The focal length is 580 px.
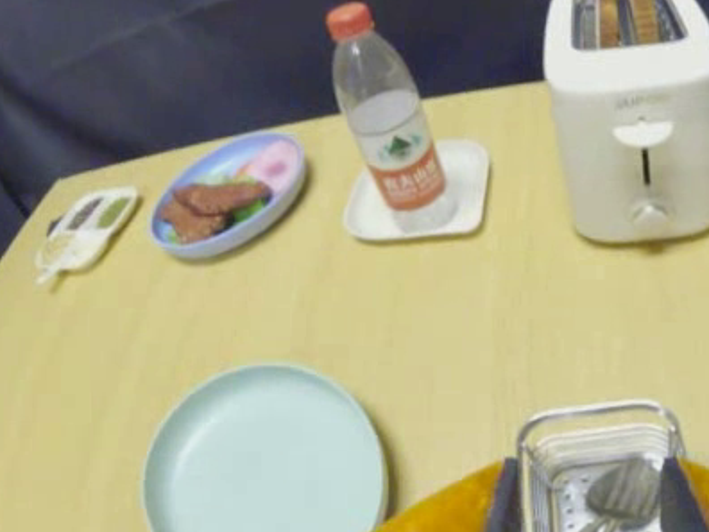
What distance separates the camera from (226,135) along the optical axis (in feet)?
3.104

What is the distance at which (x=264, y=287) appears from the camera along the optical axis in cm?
55.7

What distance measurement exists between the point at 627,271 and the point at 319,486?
0.950 feet

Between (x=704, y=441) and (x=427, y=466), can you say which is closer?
(x=704, y=441)

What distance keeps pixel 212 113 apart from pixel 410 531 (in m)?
0.918

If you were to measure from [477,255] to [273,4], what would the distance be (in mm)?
558

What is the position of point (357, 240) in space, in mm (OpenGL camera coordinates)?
(2, 27, -550)

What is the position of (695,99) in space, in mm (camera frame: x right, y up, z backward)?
(197, 116, -286)

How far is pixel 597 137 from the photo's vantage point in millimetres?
333

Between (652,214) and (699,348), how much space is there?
0.113m

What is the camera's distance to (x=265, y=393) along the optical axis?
1.446ft

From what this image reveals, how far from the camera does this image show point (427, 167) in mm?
474

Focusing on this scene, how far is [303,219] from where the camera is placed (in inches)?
24.08

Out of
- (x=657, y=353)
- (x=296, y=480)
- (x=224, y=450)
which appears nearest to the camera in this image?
(x=657, y=353)

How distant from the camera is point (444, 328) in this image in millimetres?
434

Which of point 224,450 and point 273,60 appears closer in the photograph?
point 224,450

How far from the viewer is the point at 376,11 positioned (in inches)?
28.65

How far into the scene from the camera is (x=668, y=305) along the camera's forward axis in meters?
0.357

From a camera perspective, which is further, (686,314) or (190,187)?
(190,187)

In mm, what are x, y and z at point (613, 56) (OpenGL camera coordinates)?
(156, 154, -316)

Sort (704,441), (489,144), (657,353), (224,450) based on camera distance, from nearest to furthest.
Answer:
(704,441), (657,353), (224,450), (489,144)

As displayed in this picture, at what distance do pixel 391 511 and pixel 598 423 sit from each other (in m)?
0.148

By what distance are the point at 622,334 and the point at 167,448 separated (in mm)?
369
